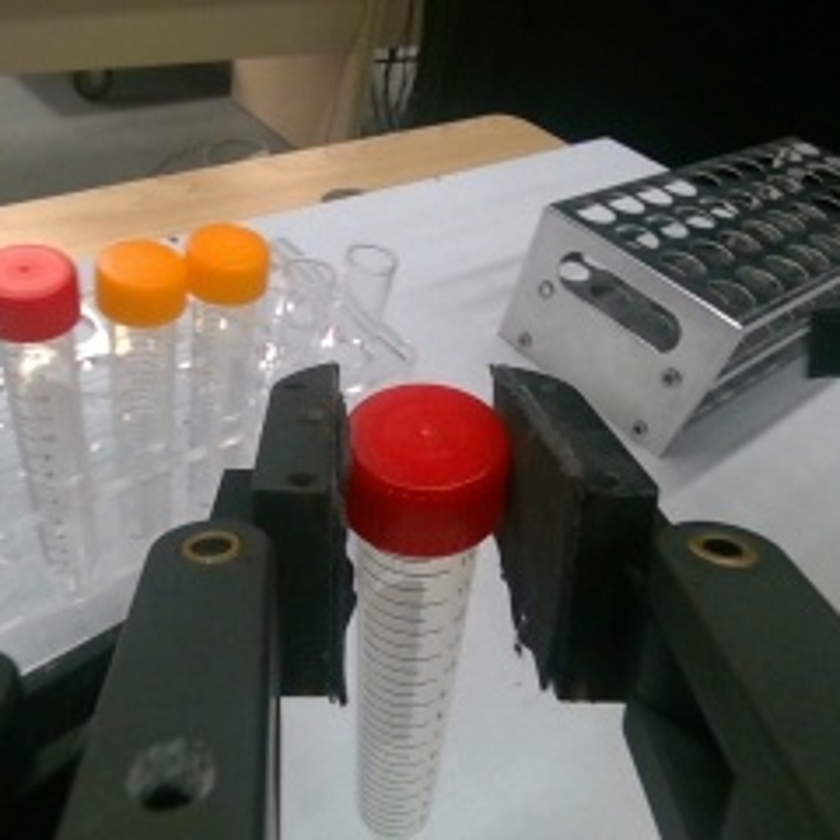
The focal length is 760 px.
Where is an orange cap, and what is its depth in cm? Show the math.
Position in the image: (141, 288)
Endpoints: (96, 283), (187, 283)
Size in the image = 187 - 96 = 91 px
Actual size ≈ 2.0 cm
Depth = focal length · actual size / size in the image = 760 · 2.0 / 91 = 16.7 cm
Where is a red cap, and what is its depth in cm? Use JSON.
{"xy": [428, 442], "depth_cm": 10.1}
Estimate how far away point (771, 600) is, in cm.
6.4
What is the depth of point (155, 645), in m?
0.059
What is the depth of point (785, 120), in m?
0.990
